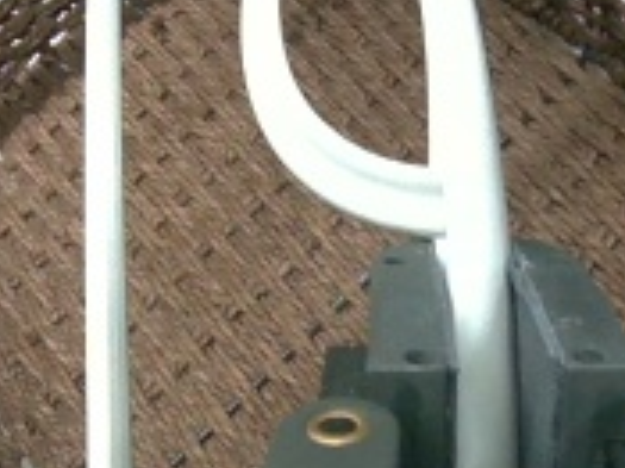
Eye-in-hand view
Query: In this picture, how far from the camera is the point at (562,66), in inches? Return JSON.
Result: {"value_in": 10.6}
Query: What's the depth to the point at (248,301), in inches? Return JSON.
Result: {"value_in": 10.8}
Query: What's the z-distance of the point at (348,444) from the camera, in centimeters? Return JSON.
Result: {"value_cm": 6.8}
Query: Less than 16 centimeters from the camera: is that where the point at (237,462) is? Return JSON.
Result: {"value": false}
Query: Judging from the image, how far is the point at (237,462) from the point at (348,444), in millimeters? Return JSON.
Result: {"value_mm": 191}
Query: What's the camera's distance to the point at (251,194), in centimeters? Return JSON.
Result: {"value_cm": 29.2}
